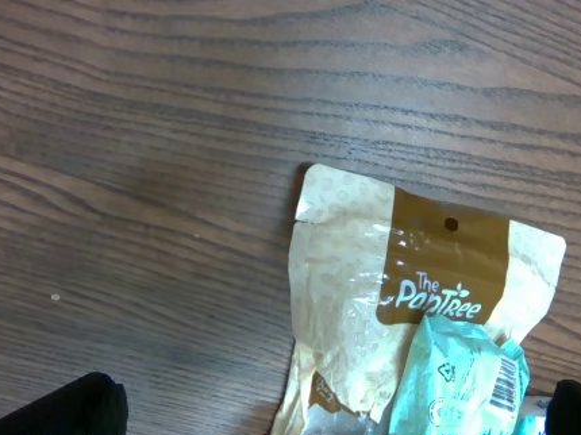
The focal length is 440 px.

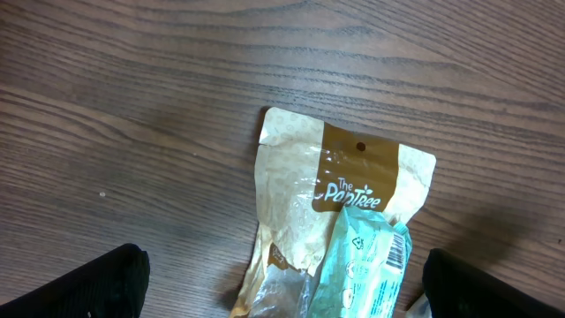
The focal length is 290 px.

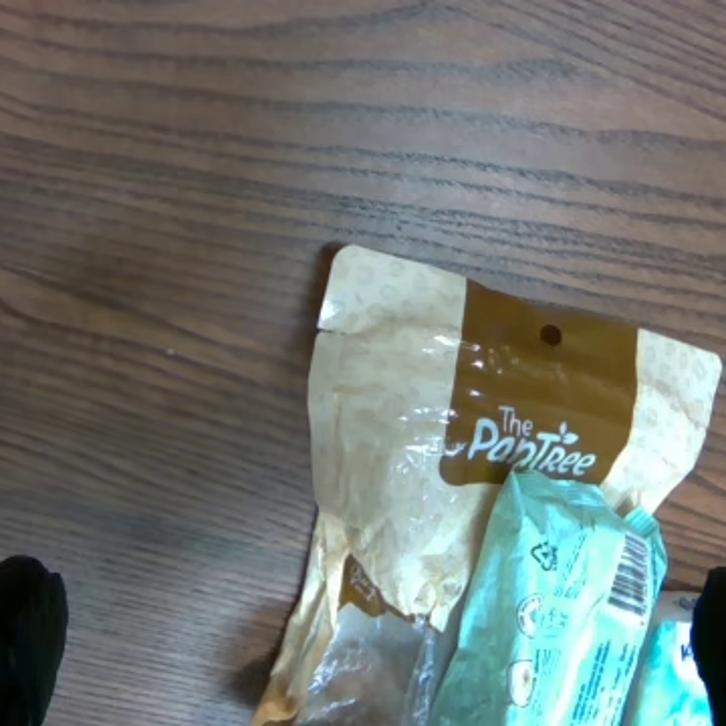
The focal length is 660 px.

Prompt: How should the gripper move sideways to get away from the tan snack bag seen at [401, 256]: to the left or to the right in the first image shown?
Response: Left.

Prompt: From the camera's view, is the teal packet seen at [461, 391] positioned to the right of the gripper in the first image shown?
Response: Yep.

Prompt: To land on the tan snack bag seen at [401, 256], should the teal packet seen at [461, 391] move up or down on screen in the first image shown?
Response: Up.

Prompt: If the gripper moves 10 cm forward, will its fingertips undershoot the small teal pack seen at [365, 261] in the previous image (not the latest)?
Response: Nope.

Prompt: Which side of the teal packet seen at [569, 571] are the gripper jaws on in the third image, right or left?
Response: Left.

